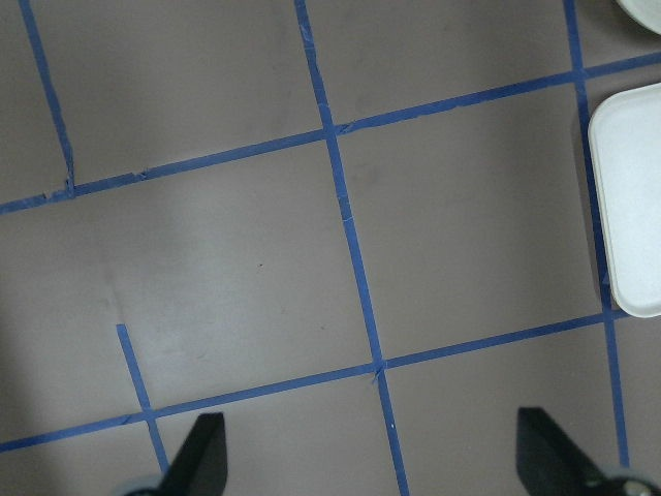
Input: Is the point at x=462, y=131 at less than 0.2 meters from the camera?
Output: Nope
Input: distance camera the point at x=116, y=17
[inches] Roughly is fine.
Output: Approx. 17 inches
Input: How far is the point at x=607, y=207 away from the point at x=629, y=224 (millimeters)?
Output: Approx. 29 millimeters
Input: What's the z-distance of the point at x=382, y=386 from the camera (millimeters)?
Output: Approx. 500 millimeters
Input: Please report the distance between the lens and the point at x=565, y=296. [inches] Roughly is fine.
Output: Approx. 19 inches
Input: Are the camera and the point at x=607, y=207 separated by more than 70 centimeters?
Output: Nope
